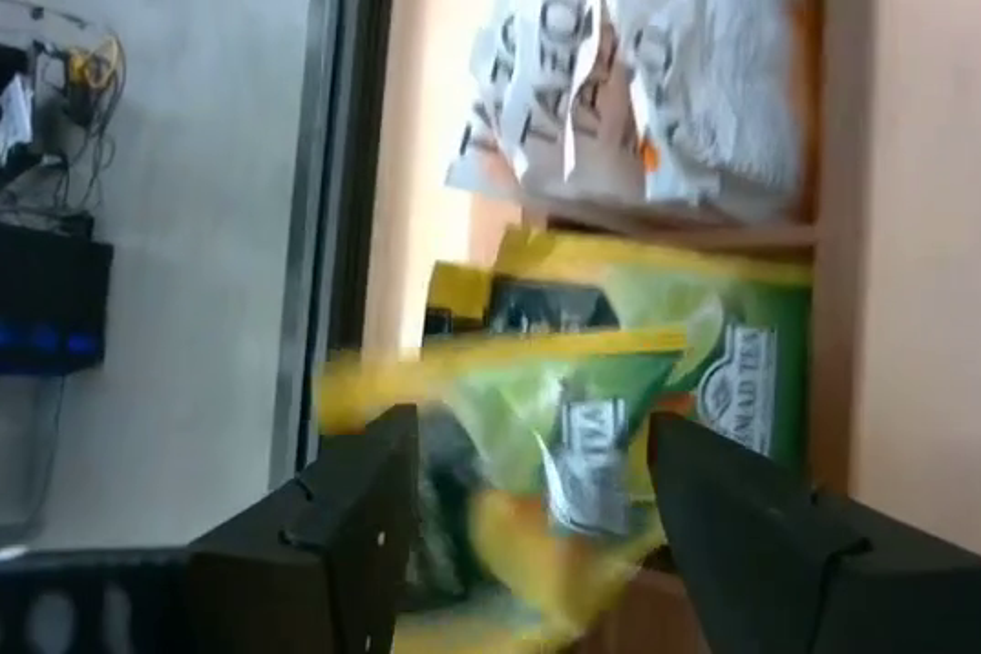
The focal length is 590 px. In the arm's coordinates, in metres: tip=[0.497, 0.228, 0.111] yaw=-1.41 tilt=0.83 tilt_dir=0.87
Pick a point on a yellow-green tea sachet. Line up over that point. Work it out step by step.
Yellow-green tea sachet: at (631, 417)
Where the gripper would land: (592, 440)
Offset right in the picture ≈ 0.006 m
Offset up in the picture ≈ 0.005 m
Picture right, in the arm's axes = (cos(yaw), sin(yaw)) = (cos(-1.41), sin(-1.41)) = (0.160, -0.987)
Picture up, in the arm's axes = (-sin(yaw), cos(yaw)) = (0.987, 0.160)
Move = offset right × picture right + offset up × picture up = 0.006 × (0.160, -0.987) + 0.005 × (0.987, 0.160) = (0.006, -0.005) m
Target = tip + move = (0.497, 0.228) + (0.006, -0.005) = (0.503, 0.223) m
Length of the move = √(0.006² + (-0.005)²) = 0.008 m
Lined up before the move (within 0.02 m)? 0.008 < 0.02, so yes
